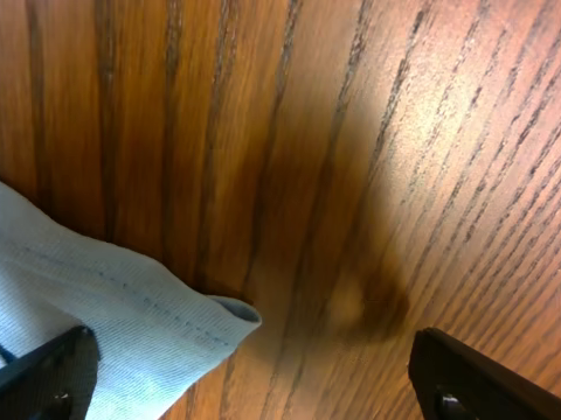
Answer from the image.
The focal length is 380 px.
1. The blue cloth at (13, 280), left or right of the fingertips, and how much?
52 millimeters to the left
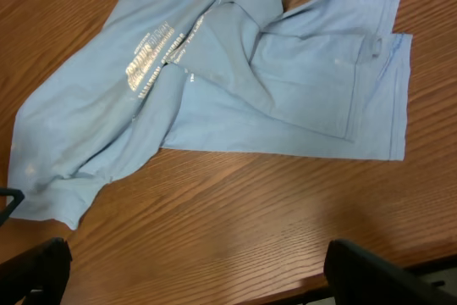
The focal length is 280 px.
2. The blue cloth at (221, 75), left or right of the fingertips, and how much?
30 millimeters to the right
